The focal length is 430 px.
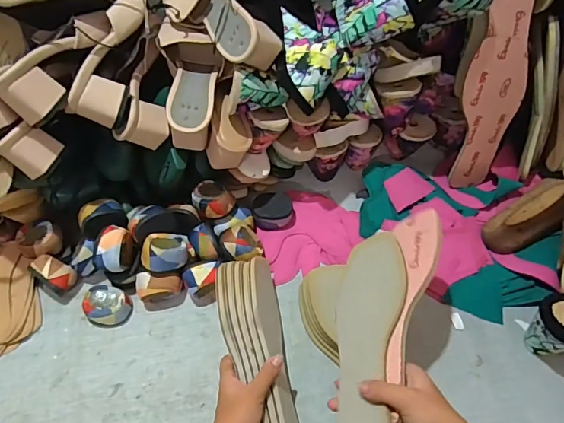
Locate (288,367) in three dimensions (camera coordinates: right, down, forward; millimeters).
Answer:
(9, 203, 557)

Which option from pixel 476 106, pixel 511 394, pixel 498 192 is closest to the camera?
pixel 511 394

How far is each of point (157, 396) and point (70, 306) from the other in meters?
0.19

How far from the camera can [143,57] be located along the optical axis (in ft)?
1.87

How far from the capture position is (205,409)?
0.53 metres

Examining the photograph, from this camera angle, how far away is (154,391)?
54.6cm

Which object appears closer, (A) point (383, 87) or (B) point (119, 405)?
(B) point (119, 405)

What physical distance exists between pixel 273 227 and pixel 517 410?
0.39 meters

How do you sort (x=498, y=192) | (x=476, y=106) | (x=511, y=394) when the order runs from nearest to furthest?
1. (x=511, y=394)
2. (x=476, y=106)
3. (x=498, y=192)

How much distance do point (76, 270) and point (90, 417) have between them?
20.1 centimetres

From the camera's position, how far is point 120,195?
640mm

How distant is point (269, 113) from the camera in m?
0.59

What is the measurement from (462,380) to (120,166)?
0.53 meters

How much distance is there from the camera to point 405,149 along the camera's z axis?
2.333 ft

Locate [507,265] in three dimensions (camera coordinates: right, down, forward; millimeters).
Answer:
(324, 77, 625)

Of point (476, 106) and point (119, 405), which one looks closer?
point (119, 405)

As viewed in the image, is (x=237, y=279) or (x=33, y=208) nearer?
(x=237, y=279)

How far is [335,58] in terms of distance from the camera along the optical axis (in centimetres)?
53.1

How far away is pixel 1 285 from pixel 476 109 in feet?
2.39

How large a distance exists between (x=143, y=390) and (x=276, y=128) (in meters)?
0.38

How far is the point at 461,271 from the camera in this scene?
61.6 centimetres

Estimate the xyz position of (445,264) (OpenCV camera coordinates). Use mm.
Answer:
(236, 76, 626)

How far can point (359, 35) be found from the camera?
20.71 inches
